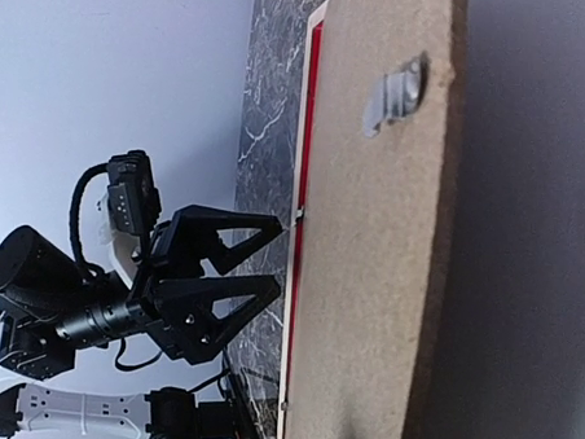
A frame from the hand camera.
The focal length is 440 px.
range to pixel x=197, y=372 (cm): 80.3
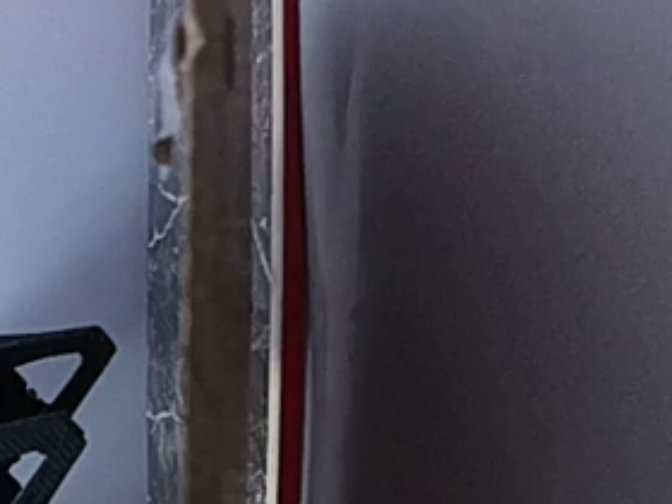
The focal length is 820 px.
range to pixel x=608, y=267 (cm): 19.6
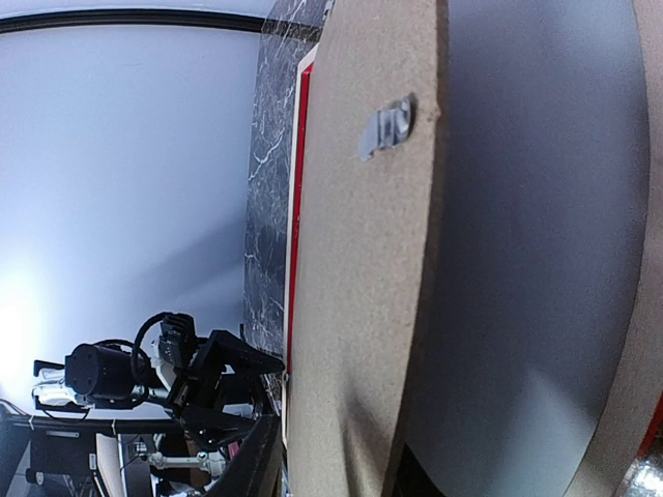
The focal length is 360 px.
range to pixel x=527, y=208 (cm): 12.0
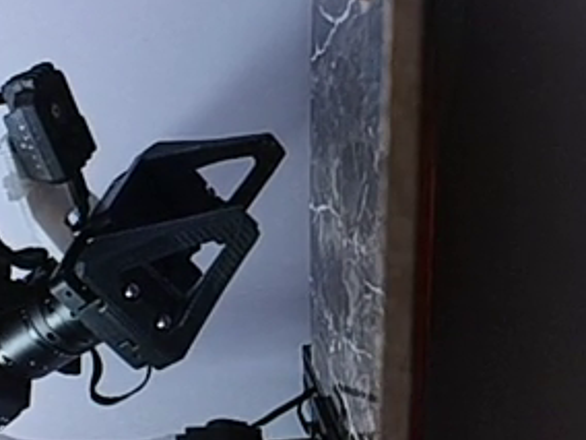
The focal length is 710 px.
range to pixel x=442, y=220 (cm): 36.4
